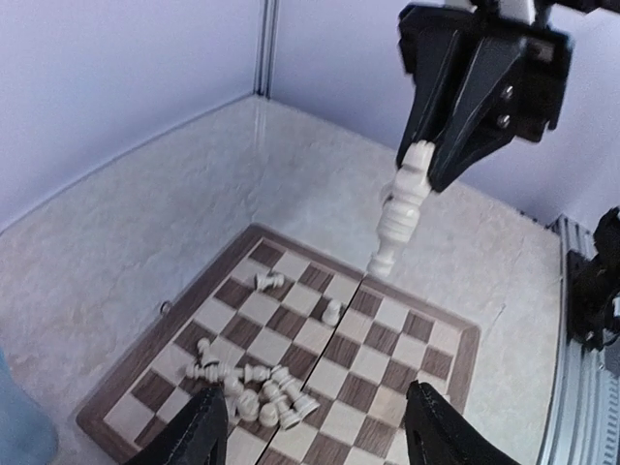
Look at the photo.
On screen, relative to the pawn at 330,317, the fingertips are lower.
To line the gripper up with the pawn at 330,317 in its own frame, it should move 1.8 cm to the right and 12.0 cm down.
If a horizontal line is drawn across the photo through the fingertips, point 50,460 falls below it.
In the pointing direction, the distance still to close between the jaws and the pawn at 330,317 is 18.3 cm.
